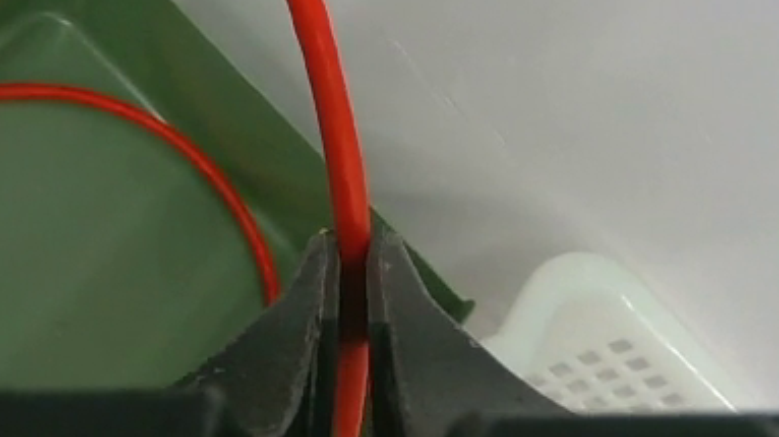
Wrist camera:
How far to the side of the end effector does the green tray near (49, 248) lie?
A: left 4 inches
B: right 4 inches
A
